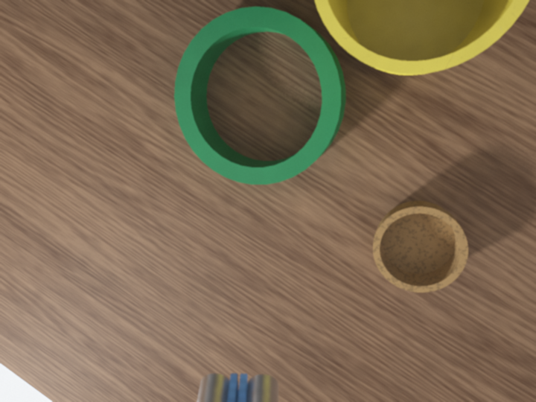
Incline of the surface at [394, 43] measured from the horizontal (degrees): 0°
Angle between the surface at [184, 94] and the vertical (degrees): 90°
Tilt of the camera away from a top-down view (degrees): 21°
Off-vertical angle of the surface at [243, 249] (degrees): 90°
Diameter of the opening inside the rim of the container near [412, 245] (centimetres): 4.2 centimetres
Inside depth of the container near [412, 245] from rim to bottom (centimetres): 1.6 centimetres
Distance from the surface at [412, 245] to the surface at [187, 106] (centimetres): 15.4 centimetres
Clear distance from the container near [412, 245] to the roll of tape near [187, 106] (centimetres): 5.0 centimetres
